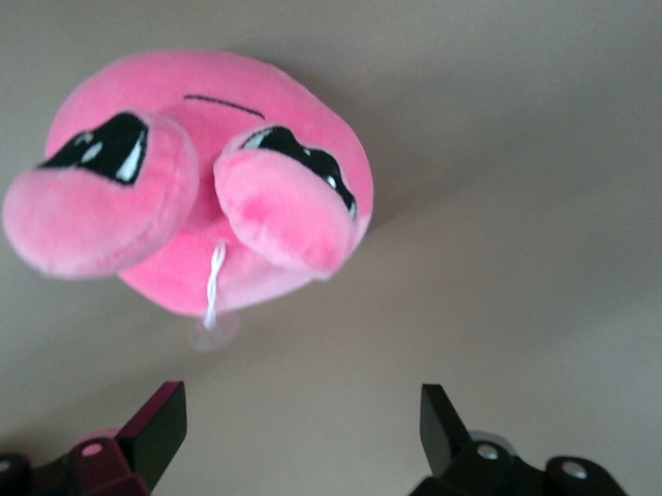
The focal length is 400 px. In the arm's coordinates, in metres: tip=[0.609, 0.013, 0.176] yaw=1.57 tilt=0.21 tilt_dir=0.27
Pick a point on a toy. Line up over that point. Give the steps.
Toy: pixel (198, 197)
Where the gripper would land: (305, 255)
Error right in the image ≈ -0.039 m
Error up in the image ≈ 0.080 m
Image right, in the arm's axes = (cos(yaw), sin(yaw)) = (cos(1.57), sin(1.57)) = (0.001, 1.000)
Image up, in the arm's axes = (-sin(yaw), cos(yaw)) = (-1.000, 0.001)
Move = error right × image right + error up × image up = -0.039 × (0.001, 1.000) + 0.080 × (-1.000, 0.001) = (-0.080, -0.039) m
New position = tip + move = (0.609, 0.013) + (-0.080, -0.039) = (0.529, -0.026) m
Distance to move = √((-0.080)² + (-0.039)²) = 0.089 m
Already lined up (within 0.02 m)? 0.089 ≥ 0.02, so no
